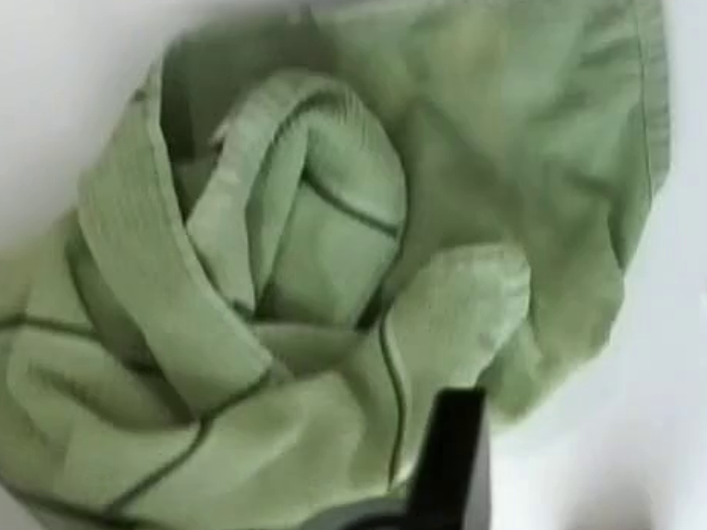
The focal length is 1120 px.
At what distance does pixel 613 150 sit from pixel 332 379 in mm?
163

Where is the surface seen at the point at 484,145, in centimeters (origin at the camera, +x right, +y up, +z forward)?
(5.9, 5.3, 50.0)

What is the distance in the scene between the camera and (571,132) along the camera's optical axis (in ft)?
1.653

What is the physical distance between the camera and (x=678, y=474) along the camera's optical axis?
1.783 ft

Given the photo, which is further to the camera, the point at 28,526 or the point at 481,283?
the point at 28,526

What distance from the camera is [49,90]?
0.499 m

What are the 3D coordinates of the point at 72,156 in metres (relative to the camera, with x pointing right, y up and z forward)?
(-0.114, 0.045, 0.504)

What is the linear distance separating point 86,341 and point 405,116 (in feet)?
0.529

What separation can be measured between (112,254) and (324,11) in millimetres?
131

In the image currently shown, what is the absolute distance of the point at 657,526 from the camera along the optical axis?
1.807 feet

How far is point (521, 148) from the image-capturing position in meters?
0.504

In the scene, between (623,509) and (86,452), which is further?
(623,509)

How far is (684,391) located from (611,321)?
0.071m

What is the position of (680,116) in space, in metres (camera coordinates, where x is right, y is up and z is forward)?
(0.150, 0.069, 0.502)

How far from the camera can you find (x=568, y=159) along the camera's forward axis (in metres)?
0.506

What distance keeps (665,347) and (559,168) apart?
0.103 metres

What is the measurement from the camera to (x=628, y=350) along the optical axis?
20.73 inches

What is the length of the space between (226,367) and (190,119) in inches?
4.17

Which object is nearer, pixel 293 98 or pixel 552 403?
pixel 293 98

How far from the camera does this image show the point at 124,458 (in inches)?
18.97

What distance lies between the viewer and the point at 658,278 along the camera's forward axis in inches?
20.40
